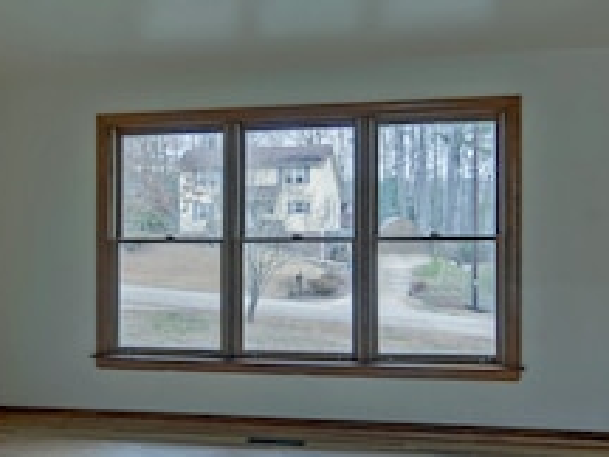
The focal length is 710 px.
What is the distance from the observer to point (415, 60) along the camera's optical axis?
4394 mm

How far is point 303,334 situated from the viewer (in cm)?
463

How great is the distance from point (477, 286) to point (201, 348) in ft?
6.14

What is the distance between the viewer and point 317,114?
4.56 meters

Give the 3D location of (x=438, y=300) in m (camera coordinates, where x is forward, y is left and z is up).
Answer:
(4.45, -0.86, -0.46)

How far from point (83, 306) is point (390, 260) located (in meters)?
2.11

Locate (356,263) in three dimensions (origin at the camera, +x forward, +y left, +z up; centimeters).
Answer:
(453, -35, -23)

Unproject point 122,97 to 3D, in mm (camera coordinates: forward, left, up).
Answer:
(4823, 1207, 873)

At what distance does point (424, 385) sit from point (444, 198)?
116 centimetres

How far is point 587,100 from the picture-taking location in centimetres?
418

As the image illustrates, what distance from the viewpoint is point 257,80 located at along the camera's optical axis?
4.62 metres

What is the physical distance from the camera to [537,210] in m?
4.22

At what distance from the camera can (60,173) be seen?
4902 millimetres

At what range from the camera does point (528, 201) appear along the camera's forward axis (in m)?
4.23

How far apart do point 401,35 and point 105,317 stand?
2.67 m

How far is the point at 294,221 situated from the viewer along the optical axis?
4.65m

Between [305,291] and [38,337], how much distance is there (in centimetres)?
189

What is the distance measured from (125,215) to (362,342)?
72.5 inches
